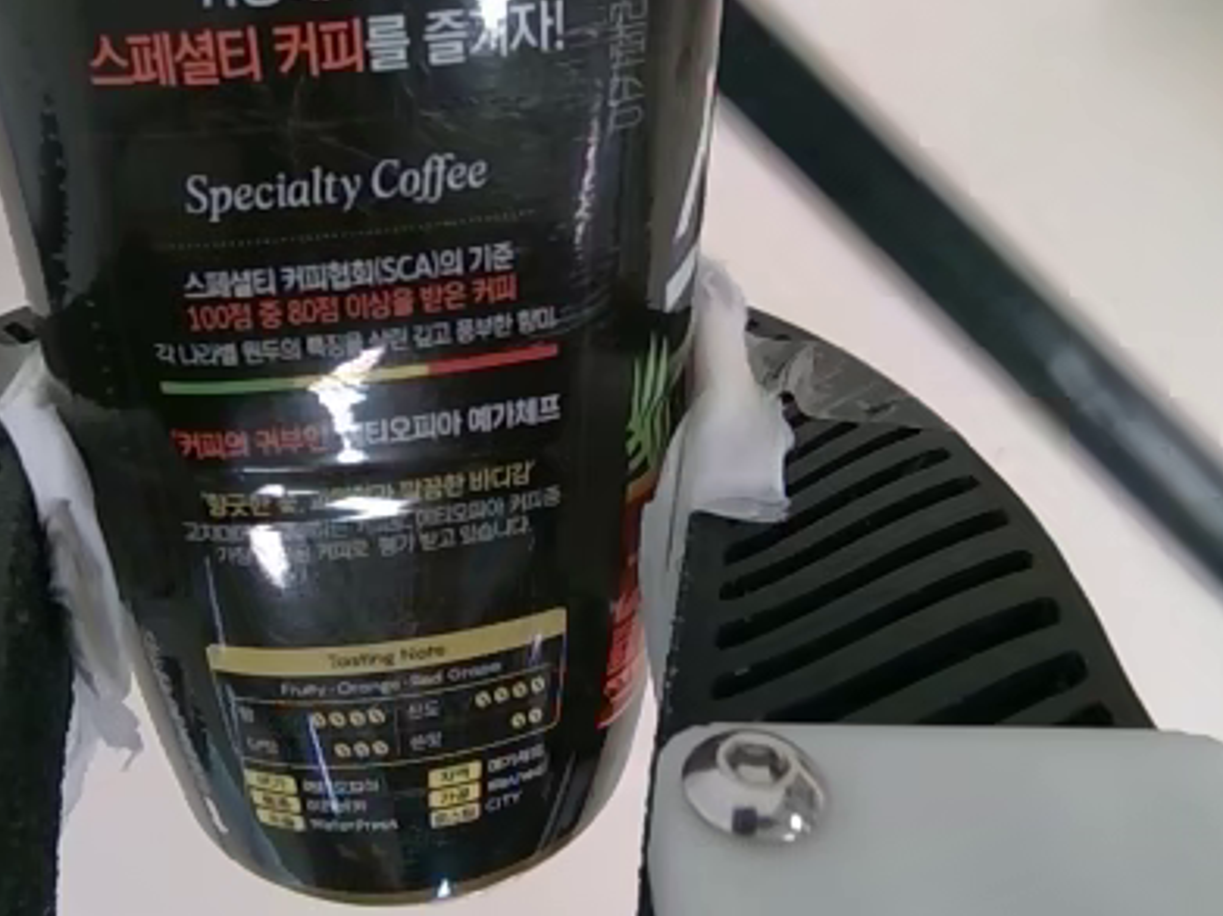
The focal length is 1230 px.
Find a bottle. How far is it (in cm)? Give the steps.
Location: (380, 317)
Edges: (17, 251), (695, 251)
Apparent size = 695 - 17 = 678 px
Actual size ≈ 5.2 cm
Distance from the camera = focal length · actual size / apparent size = 1230 · 5.2 / 678 = 9.4 cm
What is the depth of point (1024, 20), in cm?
22.0
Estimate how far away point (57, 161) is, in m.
0.084
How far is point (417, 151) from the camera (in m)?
0.083
